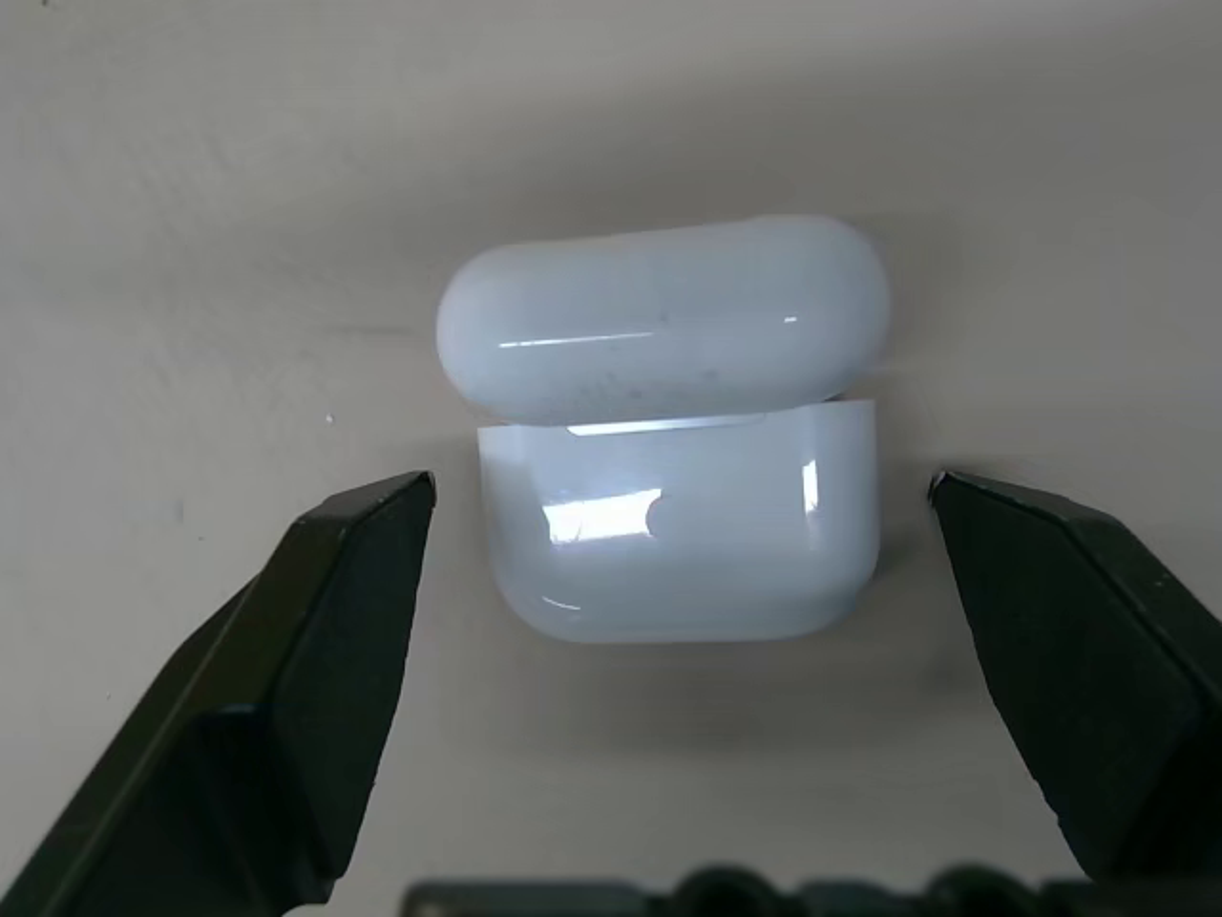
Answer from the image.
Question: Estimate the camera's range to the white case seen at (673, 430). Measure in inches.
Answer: Somewhere near 3 inches.

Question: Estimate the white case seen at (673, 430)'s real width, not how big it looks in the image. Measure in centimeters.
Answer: It measures about 5 centimeters.

